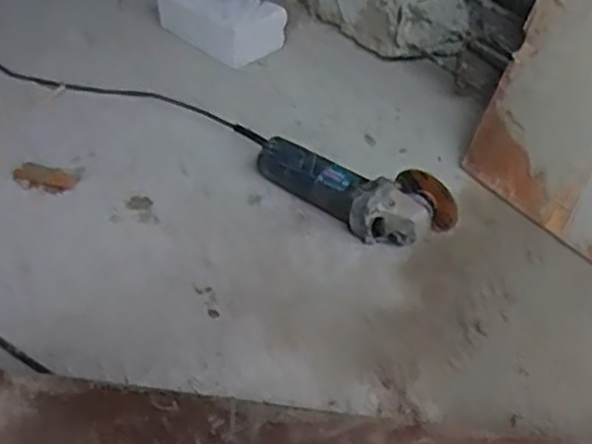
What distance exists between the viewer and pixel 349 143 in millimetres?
1154

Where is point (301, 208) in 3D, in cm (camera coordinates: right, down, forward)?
(0.8, -1.8, 102.9)

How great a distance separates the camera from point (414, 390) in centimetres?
82.1

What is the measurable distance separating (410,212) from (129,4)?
2.387 ft

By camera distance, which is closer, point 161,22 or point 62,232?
point 62,232

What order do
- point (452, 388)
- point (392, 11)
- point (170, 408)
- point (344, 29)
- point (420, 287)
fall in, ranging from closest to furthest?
point (170, 408) → point (452, 388) → point (420, 287) → point (392, 11) → point (344, 29)

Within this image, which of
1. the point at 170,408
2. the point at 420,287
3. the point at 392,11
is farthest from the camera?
the point at 392,11

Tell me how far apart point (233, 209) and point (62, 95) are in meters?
0.371

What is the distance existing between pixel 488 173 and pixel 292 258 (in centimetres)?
31.4

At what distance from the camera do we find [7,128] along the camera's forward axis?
1.083 m

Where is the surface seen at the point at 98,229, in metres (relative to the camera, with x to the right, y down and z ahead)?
(-0.250, 0.010, 0.977)

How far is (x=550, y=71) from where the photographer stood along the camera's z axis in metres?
0.992

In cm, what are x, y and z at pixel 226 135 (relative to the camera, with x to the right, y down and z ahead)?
(-10.1, -12.7, 112.9)

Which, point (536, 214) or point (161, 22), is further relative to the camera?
point (161, 22)

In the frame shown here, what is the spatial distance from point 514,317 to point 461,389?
124 millimetres

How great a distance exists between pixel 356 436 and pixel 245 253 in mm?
346

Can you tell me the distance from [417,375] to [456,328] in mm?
78

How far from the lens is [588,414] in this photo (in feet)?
2.641

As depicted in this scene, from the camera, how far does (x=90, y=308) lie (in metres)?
0.870

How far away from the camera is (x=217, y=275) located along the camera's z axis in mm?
926

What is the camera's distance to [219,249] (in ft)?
3.138

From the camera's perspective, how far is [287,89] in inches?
49.19
